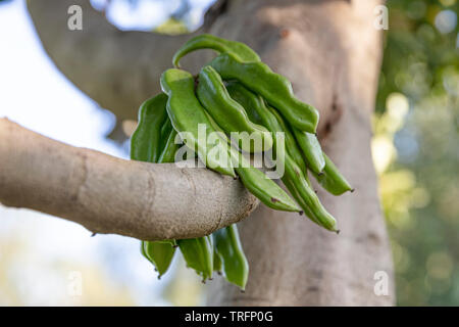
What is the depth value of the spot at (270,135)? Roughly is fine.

Roughly 72 cm from the viewpoint.

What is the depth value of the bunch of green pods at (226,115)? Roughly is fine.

Roughly 72 cm from the viewpoint.

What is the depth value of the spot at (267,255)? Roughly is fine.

Roughly 99 cm from the viewpoint.

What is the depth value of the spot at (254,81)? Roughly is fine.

Roughly 76 cm from the viewpoint.

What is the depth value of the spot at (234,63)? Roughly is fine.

Roughly 78 cm from the viewpoint.

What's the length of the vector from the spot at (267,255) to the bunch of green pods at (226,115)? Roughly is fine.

It's about 32 cm.

